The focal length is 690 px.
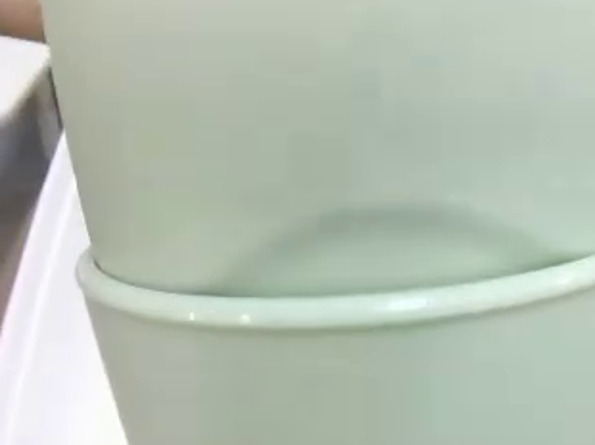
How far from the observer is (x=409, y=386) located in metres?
0.06

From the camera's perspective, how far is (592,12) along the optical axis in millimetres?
62

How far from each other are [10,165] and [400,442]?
8.435 feet

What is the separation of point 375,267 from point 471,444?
0.02 meters

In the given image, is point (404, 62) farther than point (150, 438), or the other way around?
point (150, 438)

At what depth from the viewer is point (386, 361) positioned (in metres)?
0.06

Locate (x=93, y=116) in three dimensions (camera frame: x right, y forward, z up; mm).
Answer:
(-22, 71, 12)

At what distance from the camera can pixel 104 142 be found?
71 mm

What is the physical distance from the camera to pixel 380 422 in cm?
6.5

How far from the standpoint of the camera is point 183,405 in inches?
2.87

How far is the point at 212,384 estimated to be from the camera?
69mm

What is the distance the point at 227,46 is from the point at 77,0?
2.0 cm

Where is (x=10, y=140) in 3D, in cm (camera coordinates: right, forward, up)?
(-105.5, 241.2, 32.1)

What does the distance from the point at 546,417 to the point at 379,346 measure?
2.1 cm

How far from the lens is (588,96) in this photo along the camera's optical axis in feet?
0.21

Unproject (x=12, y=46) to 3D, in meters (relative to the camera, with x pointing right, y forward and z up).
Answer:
(-0.477, 1.081, 0.303)

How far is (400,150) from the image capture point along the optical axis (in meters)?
0.06

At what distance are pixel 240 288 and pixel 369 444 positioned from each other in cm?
2.0
